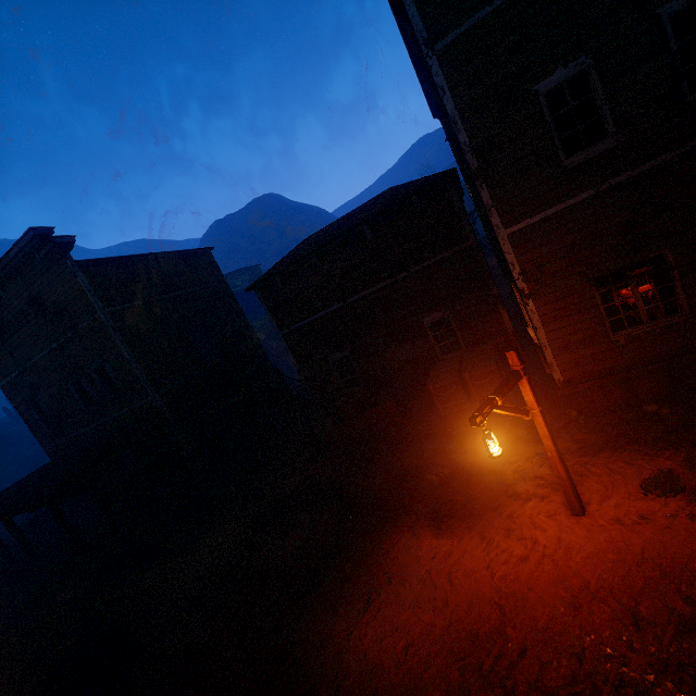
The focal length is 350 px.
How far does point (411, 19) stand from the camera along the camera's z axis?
7090 millimetres

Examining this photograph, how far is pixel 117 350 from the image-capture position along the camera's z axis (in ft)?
47.6

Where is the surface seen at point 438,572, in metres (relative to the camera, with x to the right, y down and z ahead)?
(1.72, 4.26, 6.59)

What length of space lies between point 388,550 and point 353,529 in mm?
1431

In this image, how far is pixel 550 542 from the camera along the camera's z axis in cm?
612

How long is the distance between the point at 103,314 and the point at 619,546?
56.4ft

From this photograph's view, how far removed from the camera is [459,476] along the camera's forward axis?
885 cm

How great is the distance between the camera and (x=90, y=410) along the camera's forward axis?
16484mm

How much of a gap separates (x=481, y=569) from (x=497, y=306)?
7.57 meters

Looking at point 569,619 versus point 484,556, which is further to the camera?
point 484,556

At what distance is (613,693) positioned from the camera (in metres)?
4.07

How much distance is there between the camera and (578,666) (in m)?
4.44

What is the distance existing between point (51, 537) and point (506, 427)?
2189 cm

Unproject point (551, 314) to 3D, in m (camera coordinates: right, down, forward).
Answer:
(4.72, -0.77, 8.05)

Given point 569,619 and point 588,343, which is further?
point 588,343

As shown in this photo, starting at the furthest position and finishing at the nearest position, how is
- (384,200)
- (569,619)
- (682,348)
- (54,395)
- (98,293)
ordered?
(54,395) > (98,293) > (384,200) > (682,348) > (569,619)

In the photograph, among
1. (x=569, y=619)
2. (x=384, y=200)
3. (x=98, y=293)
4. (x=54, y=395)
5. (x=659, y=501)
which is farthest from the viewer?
(x=54, y=395)

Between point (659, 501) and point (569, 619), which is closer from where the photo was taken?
point (569, 619)

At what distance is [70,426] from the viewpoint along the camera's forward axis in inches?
688

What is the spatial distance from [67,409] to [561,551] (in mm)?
20657

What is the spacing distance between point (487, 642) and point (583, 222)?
7852 mm

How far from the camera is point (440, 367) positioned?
1140cm

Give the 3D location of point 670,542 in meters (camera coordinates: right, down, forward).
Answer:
(4.86, 2.93, 5.25)
